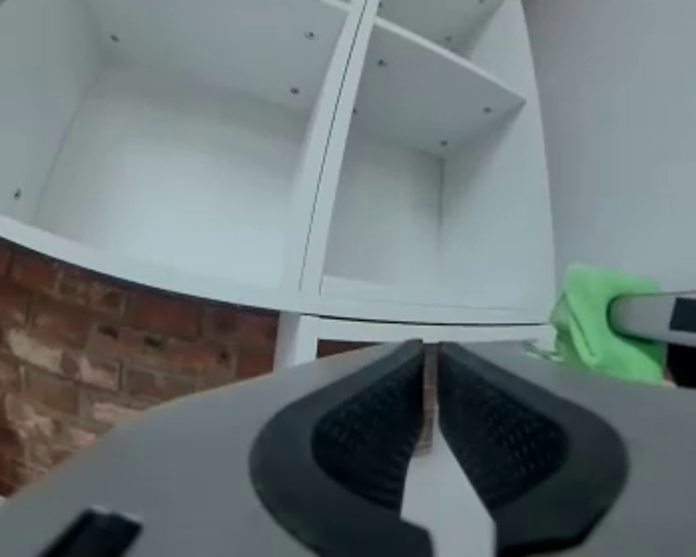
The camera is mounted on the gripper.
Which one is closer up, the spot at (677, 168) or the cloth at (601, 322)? The cloth at (601, 322).
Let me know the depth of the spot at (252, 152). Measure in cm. 47.9 centimeters.
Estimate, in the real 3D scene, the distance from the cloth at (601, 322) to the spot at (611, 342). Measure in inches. 0.6 inches.
